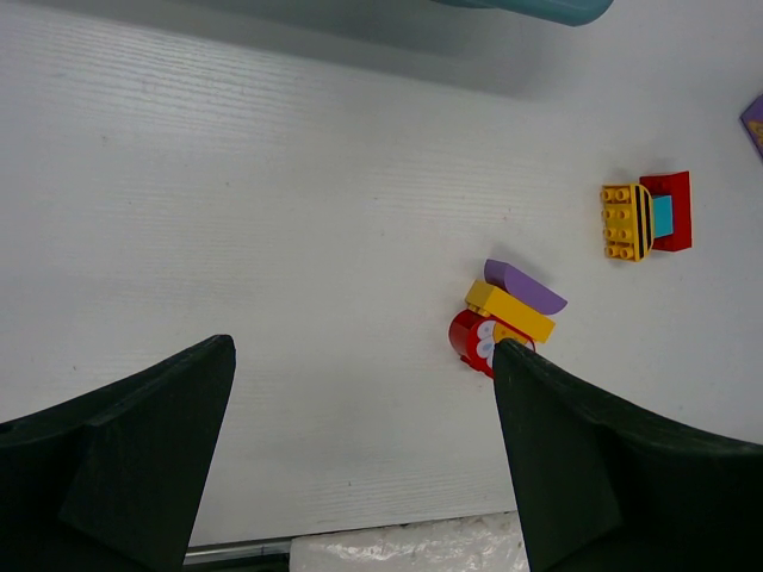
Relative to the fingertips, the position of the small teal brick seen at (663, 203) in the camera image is higher.
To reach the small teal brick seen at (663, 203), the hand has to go right.
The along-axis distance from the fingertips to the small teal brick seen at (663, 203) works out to 20.8 cm.
